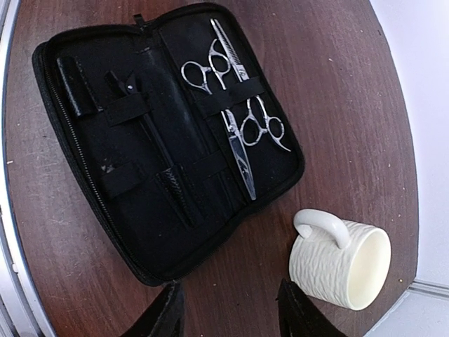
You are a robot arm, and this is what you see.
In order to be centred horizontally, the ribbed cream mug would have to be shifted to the left.
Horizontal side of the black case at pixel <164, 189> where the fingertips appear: right
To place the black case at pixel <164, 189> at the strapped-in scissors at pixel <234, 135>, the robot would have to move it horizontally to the right in the image.
